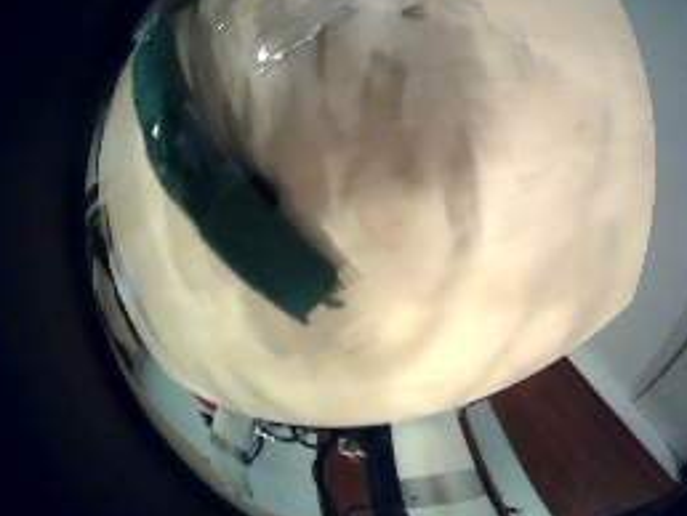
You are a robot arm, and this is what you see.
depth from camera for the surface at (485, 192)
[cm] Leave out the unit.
7.9

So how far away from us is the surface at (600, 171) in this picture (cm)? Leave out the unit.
4.6

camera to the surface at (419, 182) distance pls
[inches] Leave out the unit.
3.4

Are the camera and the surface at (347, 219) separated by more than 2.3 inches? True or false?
true

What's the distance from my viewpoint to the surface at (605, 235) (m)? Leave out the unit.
0.063

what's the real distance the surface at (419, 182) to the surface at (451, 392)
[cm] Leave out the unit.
19.8

